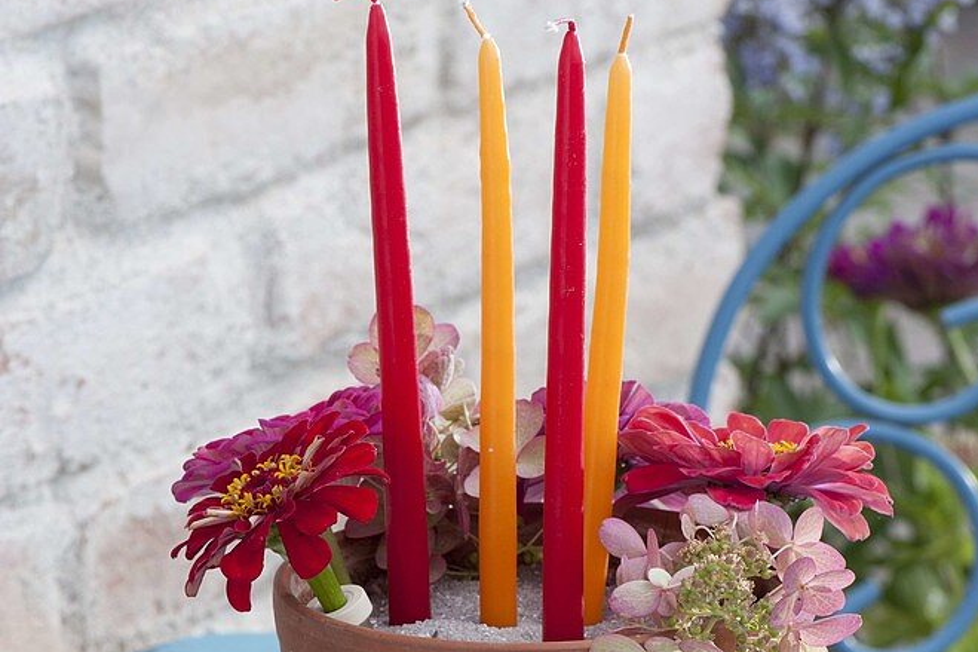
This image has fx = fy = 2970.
Please compute the straight-line distance between the red zinnia flower near <753, 464> and the red taper candle near <395, 333>. Report lengths in centimetres. Number only. -> 11.1
what depth is the red taper candle near <395, 333> at
Report lengths in centimetres. Number only. -> 86.7
How far into the scene is the red zinnia flower near <753, 464>, counting from the camera, in centimetres? Number only. -> 85.6
Report the depth value at the orange taper candle near <496, 349>. Report lengths in centimetres. Number only. -> 86.2
